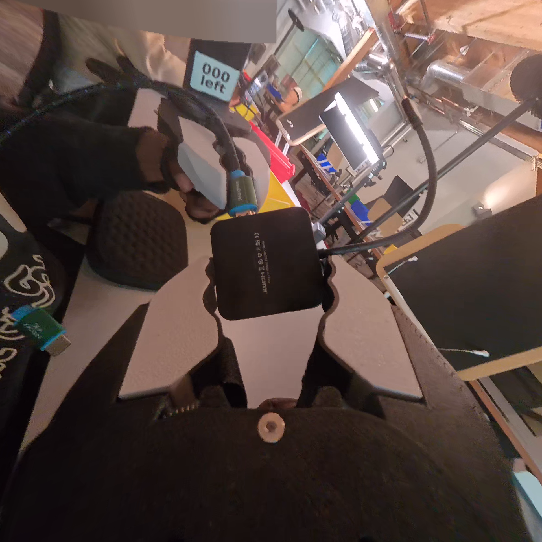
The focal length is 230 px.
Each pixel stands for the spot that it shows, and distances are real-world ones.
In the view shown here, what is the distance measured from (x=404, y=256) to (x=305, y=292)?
607 millimetres

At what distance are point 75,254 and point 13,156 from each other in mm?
109

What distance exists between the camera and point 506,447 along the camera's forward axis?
1197mm

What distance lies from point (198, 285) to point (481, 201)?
5.966m

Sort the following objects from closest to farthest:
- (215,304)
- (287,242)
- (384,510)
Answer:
(384,510), (215,304), (287,242)

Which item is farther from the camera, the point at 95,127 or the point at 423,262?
the point at 423,262

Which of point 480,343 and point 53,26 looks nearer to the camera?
point 480,343

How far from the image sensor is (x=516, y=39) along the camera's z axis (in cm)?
261.3

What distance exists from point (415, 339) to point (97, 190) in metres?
0.363

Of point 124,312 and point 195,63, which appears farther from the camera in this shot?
point 124,312

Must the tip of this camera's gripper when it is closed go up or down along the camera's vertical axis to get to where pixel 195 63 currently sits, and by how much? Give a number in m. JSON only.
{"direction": "up", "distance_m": 0.170}

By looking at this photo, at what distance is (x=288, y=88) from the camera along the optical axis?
463.5 cm

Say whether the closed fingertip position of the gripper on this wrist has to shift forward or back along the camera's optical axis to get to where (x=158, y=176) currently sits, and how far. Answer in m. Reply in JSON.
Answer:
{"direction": "forward", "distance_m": 0.128}

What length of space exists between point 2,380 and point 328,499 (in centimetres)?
26.5

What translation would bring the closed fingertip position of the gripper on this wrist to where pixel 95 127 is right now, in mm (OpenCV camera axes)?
(-205, -160, 122)

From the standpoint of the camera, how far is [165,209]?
0.391m

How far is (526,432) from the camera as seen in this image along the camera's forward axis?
57.73 inches

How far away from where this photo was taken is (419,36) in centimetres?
356.8

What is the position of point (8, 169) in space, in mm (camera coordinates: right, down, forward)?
(-267, -103, 231)

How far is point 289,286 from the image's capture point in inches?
5.00

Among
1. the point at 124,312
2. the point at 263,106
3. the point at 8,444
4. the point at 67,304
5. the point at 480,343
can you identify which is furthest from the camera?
the point at 263,106

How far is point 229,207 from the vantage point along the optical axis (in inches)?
5.77

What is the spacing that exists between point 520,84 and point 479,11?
3.173 metres

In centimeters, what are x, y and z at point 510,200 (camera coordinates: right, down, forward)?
(471.5, -139.2, 447.6)

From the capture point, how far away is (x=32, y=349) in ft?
0.642

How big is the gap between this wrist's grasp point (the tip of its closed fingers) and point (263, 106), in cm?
562.3

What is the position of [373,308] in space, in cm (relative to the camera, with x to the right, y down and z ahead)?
(4.0, 1.5, 8.9)
